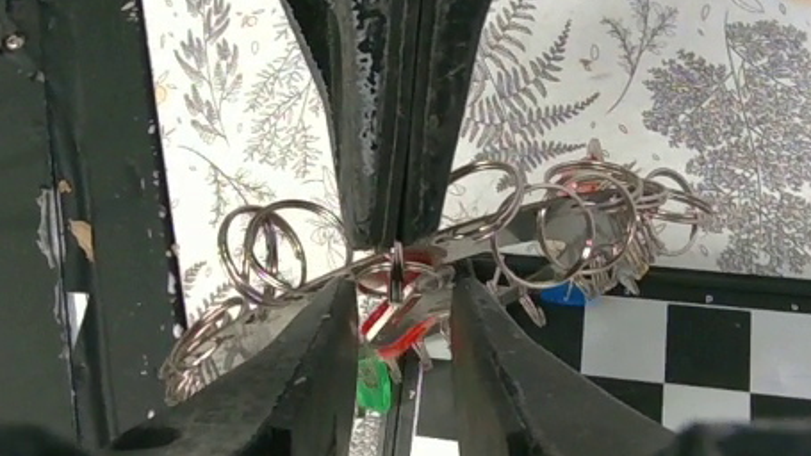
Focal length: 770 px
[request] To center the gripper on the chessboard at (x=712, y=351), go left or right?
[reply] right
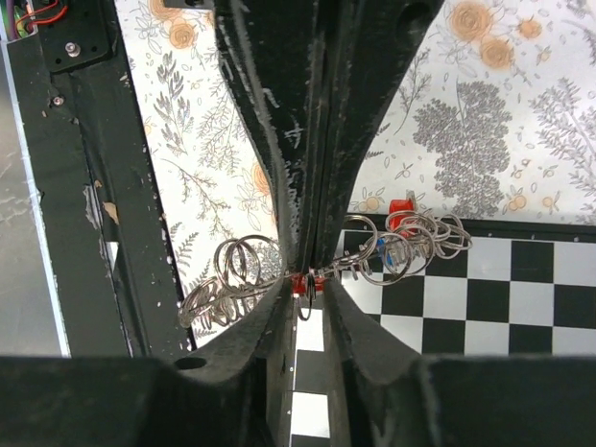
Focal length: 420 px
[request] To center the gripper on the chessboard at (x=552, y=290), go left or right?
[reply] right
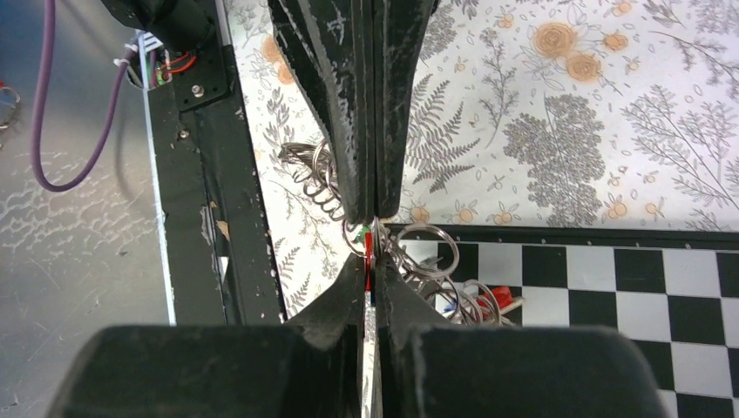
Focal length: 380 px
[request] To center the gripper on the chessboard at (x=658, y=293), go left or right?
[reply] right
